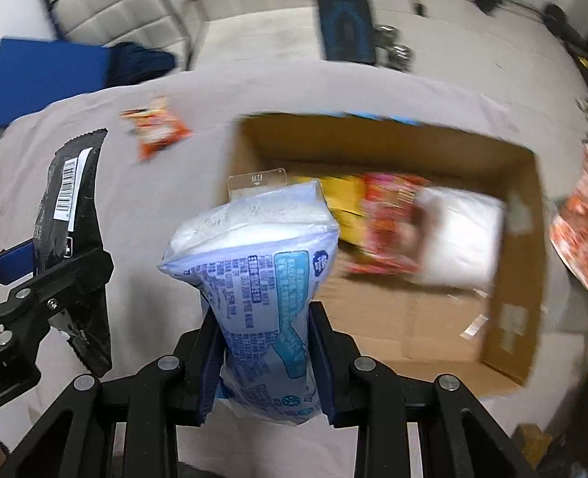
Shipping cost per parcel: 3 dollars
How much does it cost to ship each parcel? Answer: 3 dollars
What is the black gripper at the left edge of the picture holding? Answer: It's holding a shiny black packet with a white barcode label.
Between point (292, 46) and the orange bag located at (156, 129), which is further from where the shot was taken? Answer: Probably point (292, 46).
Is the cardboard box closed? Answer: No, it's open.
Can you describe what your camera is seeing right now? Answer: My black gripper is holding a crinkled blue and white bag above a pale grey surface, with an open cardboard box just beyond it. The box has a few packages in it, including yellow, red and white ones. Another black gripper on the left is holding a black packet with a barcode label.
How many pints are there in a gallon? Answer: 8 pints
